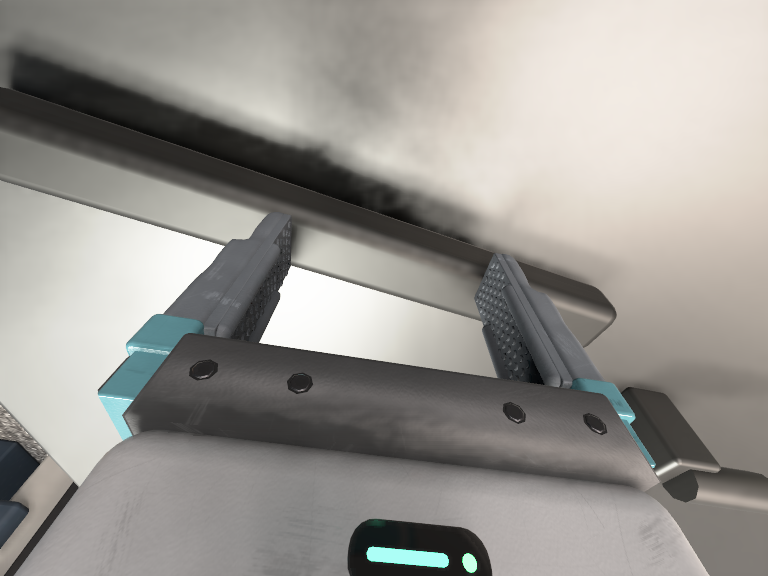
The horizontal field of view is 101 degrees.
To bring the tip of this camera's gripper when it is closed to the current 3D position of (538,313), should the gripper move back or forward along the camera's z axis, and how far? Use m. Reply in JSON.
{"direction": "back", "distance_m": 0.040}

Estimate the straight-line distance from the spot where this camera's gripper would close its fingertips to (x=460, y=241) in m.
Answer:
0.045

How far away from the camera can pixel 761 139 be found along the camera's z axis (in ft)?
0.464

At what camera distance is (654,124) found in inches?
5.49

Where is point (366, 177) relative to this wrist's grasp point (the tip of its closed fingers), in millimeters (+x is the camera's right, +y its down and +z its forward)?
(-12, -42, 6)

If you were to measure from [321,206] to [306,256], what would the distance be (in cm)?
2.5

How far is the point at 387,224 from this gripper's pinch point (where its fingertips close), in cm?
1.8

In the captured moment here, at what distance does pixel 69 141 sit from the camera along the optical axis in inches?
4.96

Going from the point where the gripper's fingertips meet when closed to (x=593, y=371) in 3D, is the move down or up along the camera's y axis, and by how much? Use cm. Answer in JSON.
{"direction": "down", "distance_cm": 3.8}

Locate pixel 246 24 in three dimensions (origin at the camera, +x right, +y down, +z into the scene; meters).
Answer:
(-0.054, -0.103, 0.124)

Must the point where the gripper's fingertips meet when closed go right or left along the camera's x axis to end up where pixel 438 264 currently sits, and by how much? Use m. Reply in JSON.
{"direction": "right", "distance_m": 0.024}

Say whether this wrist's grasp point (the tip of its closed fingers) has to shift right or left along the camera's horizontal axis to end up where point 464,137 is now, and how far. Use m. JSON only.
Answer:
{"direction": "right", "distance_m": 0.034}

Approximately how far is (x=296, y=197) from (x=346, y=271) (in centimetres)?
4.2

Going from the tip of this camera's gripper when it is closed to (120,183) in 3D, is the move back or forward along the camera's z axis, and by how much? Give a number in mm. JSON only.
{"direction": "back", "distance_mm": 19}

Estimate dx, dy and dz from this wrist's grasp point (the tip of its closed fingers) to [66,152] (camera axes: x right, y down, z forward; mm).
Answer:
(-131, -41, -26)

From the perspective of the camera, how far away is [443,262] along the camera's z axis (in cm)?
15.4

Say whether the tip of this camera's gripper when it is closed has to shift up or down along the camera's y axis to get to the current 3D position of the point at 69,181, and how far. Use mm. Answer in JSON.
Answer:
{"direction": "up", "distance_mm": 32}

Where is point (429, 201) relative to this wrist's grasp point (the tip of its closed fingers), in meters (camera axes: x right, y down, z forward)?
(0.021, -0.031, 0.012)

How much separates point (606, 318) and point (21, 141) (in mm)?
279

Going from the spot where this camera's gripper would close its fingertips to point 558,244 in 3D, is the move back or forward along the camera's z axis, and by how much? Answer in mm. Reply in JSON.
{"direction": "forward", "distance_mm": 25}
